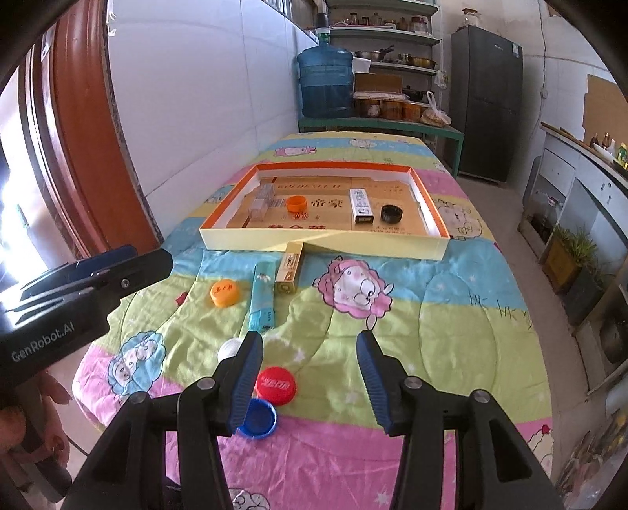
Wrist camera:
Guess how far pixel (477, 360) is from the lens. 16.5 centimeters
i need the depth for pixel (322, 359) 18.5 centimeters
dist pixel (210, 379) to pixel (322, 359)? 12.1 centimeters
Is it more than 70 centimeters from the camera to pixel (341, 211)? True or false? False
